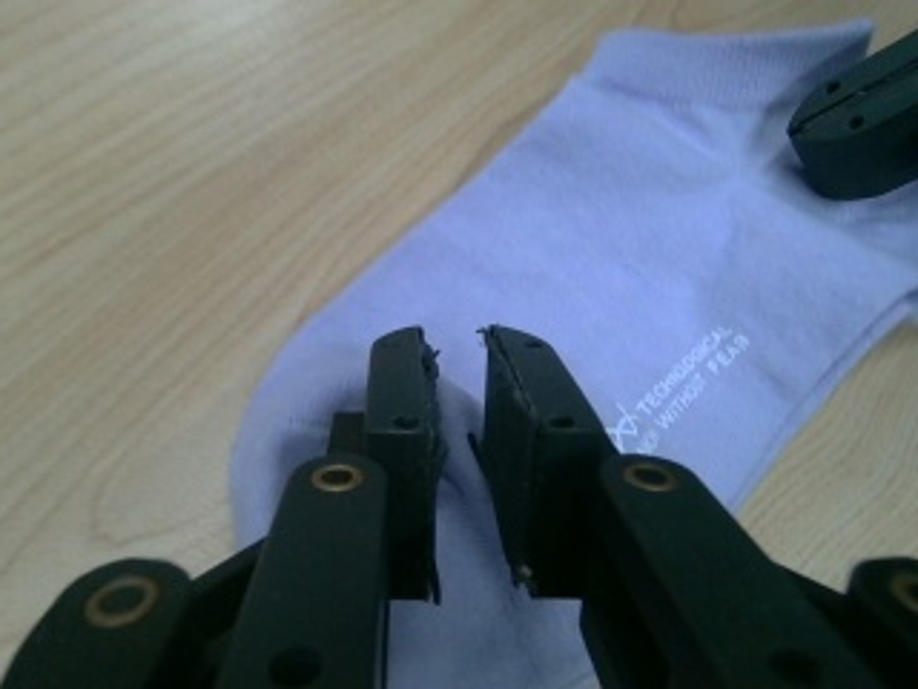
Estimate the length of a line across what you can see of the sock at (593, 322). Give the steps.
Physical span ≈ 8.0 cm
Endpoints: (462, 190), (753, 483)
Apparent span = √((753 - 462)² + (483 - 190)²) = 413 px
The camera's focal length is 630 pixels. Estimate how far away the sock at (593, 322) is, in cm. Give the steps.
Distance from the camera = focal length × physical span / apparent span = 630 × 8.0 / 413 = 12.2 cm
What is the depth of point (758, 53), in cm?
13.6
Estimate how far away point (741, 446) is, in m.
0.110
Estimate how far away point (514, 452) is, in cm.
8.1
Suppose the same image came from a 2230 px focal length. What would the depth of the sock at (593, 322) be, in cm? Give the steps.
Distance from the camera = focal length × physical span / apparent span = 2230 × 8.0 / 413 = 43.2 cm
